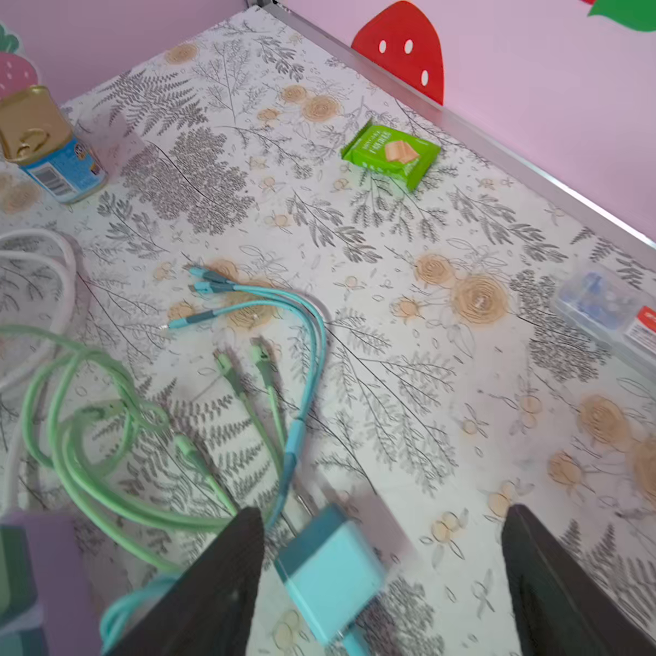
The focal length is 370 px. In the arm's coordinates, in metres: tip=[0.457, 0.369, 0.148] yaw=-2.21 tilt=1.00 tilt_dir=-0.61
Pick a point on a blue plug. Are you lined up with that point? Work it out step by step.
Blue plug: at (329, 573)
Spot straight below the gripper: (390, 541)
Error right in the image ≈ -0.030 m
Error up in the image ≈ -0.013 m
Image right, in the arm's axes = (cos(yaw), sin(yaw)) = (cos(-2.21), sin(-2.21)) = (-0.597, -0.803)
Image up, in the arm's axes = (-sin(yaw), cos(yaw)) = (0.803, -0.597)
Move = error right · image right + error up · image up = -0.030 · (-0.597, -0.803) + (-0.013) · (0.803, -0.597) = (0.007, 0.032) m
Target = tip + move = (0.457, 0.369) + (0.007, 0.032) = (0.464, 0.401) m
Length of the move = √(0.007² + 0.032²) = 0.033 m
Lined up (within 0.02 m)? 0.033 ≥ 0.02, so no
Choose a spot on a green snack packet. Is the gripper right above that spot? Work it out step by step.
Green snack packet: at (390, 154)
Spot straight below the gripper: (390, 541)
Error right in the image ≈ 0.006 m
Error up in the image ≈ 0.276 m
Image right, in the arm's axes = (cos(yaw), sin(yaw)) = (cos(-2.21), sin(-2.21)) = (-0.597, -0.803)
Image up, in the arm's axes = (-sin(yaw), cos(yaw)) = (0.803, -0.597)
Move = error right · image right + error up · image up = 0.006 · (-0.597, -0.803) + 0.276 · (0.803, -0.597) = (0.218, -0.170) m
Target = tip + move = (0.457, 0.369) + (0.218, -0.170) = (0.675, 0.199) m
Length of the move = √(0.218² + (-0.170)²) = 0.276 m
Lined up (within 0.02 m)? 0.276 ≥ 0.02, so no
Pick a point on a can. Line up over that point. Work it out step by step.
Can: at (46, 145)
Spot straight below the gripper: (390, 541)
Error right in the image ≈ -0.287 m
Error up in the image ≈ 0.277 m
Image right, in the arm's axes = (cos(yaw), sin(yaw)) = (cos(-2.21), sin(-2.21)) = (-0.597, -0.803)
Image up, in the arm's axes = (-sin(yaw), cos(yaw)) = (0.803, -0.597)
Move = error right · image right + error up · image up = -0.287 · (-0.597, -0.803) + 0.277 · (0.803, -0.597) = (0.394, 0.065) m
Target = tip + move = (0.457, 0.369) + (0.394, 0.065) = (0.851, 0.434) m
Length of the move = √(0.394² + 0.065²) = 0.399 m
Already lined up (within 0.02 m)? 0.399 ≥ 0.02, so no
